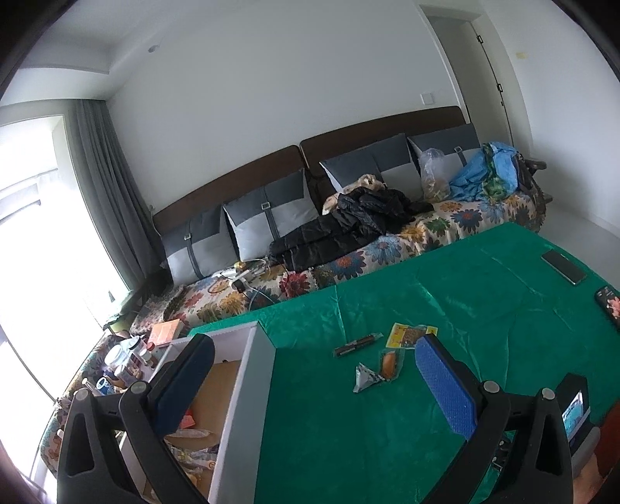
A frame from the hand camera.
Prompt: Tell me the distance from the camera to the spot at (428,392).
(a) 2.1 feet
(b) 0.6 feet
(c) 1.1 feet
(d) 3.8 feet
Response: c

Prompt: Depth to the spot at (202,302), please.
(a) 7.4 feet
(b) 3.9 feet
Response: b

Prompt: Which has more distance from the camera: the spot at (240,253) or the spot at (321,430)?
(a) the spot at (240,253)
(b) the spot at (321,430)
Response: a

